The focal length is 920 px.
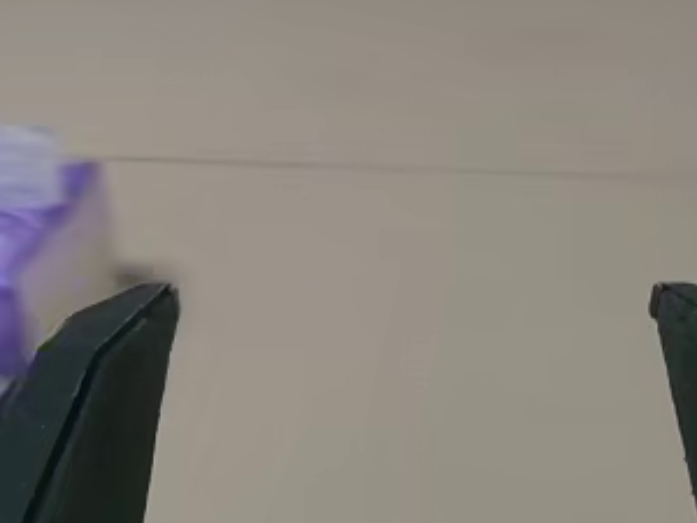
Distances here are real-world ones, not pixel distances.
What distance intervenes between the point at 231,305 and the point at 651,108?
0.979 ft

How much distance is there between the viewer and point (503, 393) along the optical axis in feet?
0.999

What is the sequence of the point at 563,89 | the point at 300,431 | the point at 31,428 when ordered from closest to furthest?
the point at 31,428 → the point at 300,431 → the point at 563,89

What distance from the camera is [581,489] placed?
26.4cm

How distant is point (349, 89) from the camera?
1.944 feet

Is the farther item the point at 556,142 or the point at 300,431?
the point at 556,142

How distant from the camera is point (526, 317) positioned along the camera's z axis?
344mm

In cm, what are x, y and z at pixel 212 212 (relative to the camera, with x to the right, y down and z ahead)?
(-6.5, -2.3, 44.0)

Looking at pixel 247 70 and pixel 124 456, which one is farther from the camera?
pixel 247 70

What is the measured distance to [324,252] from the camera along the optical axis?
0.399 m

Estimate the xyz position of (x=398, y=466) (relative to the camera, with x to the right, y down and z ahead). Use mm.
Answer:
(15, 61, 277)

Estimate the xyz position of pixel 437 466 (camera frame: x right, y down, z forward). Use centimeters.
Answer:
(2.7, 6.1, 27.6)

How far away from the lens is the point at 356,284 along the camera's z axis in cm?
37.2

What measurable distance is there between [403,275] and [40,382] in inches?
11.29

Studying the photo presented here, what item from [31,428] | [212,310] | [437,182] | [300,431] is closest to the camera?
[31,428]

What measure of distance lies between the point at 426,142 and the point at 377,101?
0.256ft

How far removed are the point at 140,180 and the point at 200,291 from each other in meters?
0.129

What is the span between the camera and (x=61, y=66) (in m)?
0.688

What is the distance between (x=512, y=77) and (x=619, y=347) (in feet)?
1.020

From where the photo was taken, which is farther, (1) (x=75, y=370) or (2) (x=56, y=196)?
(2) (x=56, y=196)

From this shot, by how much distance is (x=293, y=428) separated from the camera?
29.5cm

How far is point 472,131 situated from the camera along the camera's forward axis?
0.515 m

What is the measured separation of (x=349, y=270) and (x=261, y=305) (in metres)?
0.042
